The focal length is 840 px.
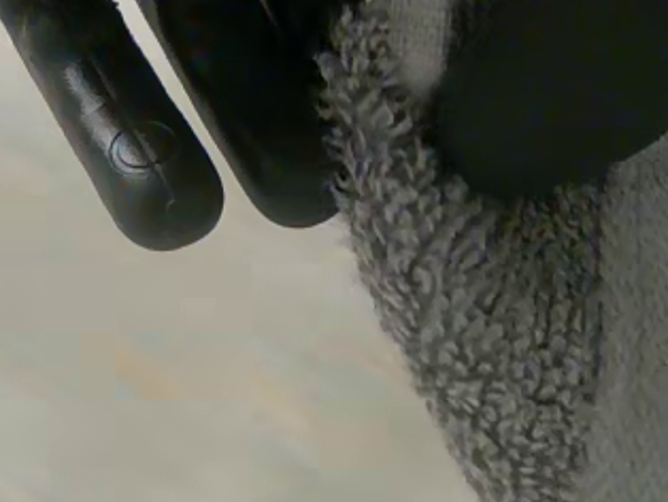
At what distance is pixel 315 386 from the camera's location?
54.7cm

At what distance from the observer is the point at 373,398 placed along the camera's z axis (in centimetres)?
54.1

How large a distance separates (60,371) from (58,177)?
0.428ft

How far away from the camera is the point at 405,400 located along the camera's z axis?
537mm

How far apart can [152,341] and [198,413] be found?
57mm

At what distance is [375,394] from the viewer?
541 mm

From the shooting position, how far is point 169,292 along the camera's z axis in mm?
565

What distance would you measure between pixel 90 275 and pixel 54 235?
1.48 inches

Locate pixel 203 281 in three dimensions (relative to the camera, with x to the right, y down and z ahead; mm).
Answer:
(-86, 20, 563)

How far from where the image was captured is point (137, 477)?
1.827 feet

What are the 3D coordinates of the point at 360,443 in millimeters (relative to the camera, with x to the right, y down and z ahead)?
(18, 124, 539)

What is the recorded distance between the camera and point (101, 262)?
0.57 meters

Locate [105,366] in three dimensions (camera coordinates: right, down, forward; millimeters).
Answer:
(-151, 77, 567)

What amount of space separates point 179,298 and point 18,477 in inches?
6.24

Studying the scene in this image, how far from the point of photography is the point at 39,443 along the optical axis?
0.57m

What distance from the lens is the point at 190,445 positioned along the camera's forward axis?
55.4 centimetres
